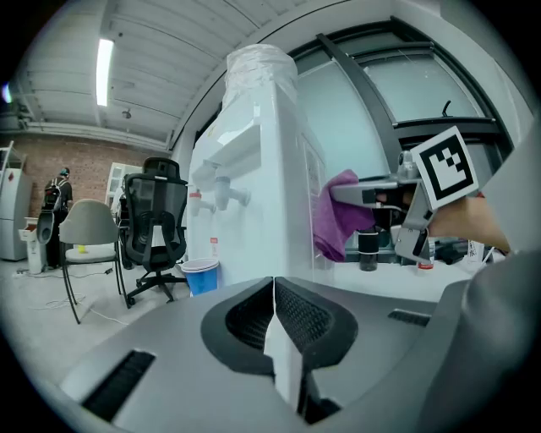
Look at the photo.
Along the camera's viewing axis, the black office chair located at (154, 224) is 72 cm out.
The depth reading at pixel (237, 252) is 21 cm.
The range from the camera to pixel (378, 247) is 44 cm.
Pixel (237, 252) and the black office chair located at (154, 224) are 93 cm apart.
